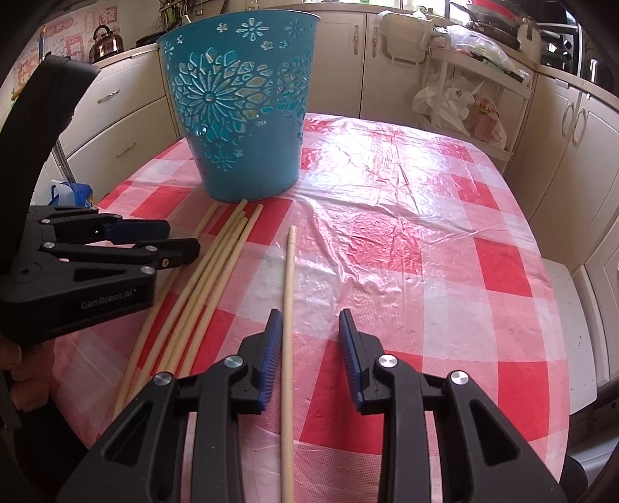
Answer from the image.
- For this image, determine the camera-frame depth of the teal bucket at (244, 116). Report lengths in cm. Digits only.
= 14.0
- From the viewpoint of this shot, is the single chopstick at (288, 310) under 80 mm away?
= No.
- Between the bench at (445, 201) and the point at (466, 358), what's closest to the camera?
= point at (466, 358)
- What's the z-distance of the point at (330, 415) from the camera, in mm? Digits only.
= 97
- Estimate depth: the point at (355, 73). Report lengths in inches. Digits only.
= 29.7
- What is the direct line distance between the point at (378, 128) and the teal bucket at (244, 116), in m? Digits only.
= 0.265
